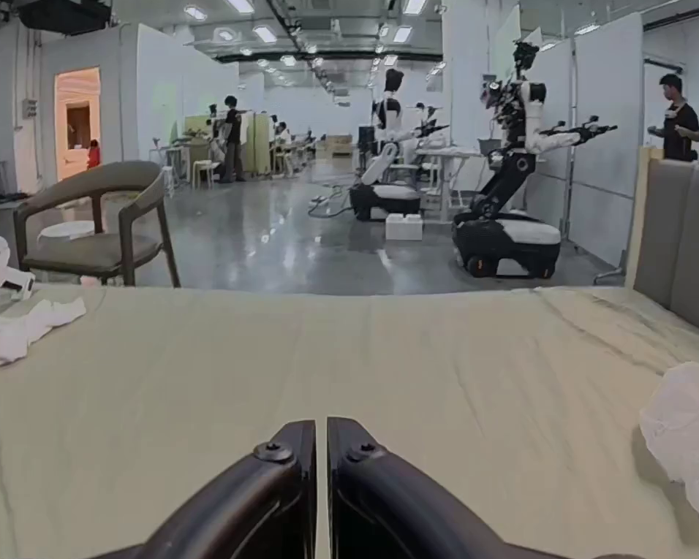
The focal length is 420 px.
camera to point (x=235, y=139) distance pls
(in metres) Return JSON.

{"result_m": 6.74}

What is the distance between the camera and point (x=159, y=513) in metres? Return JSON.

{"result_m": 0.36}

What's the depth of point (x=279, y=488) in this frame in metres? Return JSON.

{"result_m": 0.08}

i need the depth for point (x=545, y=290)
(in metres) Return JSON.

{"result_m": 1.00}

What is the true 3D distance from point (x=279, y=488) to point (x=159, y=513) in metres? Return JSON.

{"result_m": 0.40}

